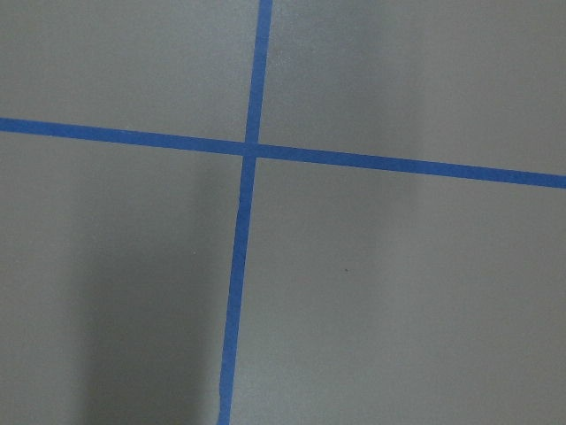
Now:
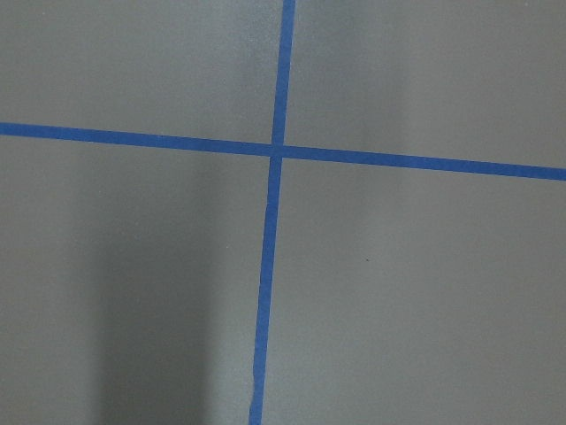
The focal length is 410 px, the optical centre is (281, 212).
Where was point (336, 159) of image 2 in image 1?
[315, 160]
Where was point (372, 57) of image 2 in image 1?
[356, 51]
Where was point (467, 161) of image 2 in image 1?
[456, 165]
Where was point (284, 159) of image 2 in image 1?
[258, 159]
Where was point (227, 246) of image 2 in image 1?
[194, 252]
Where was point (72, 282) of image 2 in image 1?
[24, 288]
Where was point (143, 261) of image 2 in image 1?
[103, 266]
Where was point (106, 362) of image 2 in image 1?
[59, 375]
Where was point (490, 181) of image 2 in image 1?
[481, 187]
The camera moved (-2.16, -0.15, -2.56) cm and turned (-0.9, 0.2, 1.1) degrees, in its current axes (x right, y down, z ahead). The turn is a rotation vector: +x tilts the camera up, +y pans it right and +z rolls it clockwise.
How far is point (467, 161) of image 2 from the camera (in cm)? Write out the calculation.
Match in image 1: (456, 165)
Lens distortion: small
Without the rotation = (456, 165) rotated by (0.9, -0.2, -1.1) degrees = (454, 155)
Shift in x = 454 - 467 = -13 px
Pixels from centre = 454 - 281 = 173 px
Depth = (focal length * move right - pixels from centre * move ahead) / shift = (410 * (-2.16) - 173 * (-2.56)) / (-13) = (-885.6 - (-442.88)) / (-13) = -442.72 / (-13) = 34.1 cm
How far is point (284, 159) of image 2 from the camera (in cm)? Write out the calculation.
Match in image 1: (258, 159)
Lens distortion: small
Without the rotation = (258, 159) rotated by (0.9, -0.2, -1.1) degrees = (255, 153)
Shift in x = 255 - 284 = -29 px
Pixels from centre = 255 - 281 = -26 px
Depth = (focal length * move right - pixels from centre * move ahead) / shift = (410 * (-2.16) - (-26) * (-2.56)) / (-29) = (-885.6 - 66.56) / (-29) = -952.16 / (-29) = 32.8 cm
